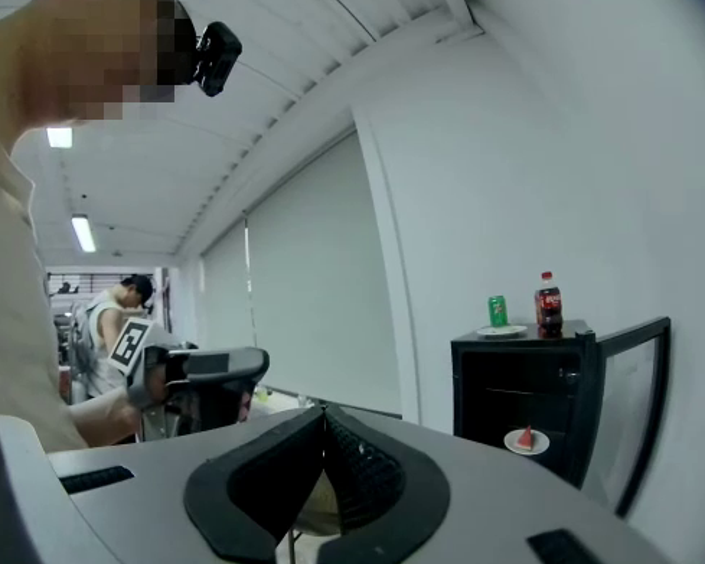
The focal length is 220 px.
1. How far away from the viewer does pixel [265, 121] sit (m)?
1.705 m
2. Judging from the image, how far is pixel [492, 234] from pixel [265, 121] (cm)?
204.9 cm
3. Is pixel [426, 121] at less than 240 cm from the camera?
yes
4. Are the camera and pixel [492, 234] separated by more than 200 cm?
no
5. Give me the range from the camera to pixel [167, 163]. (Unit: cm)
169.1 cm
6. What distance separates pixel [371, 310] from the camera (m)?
1.377 m
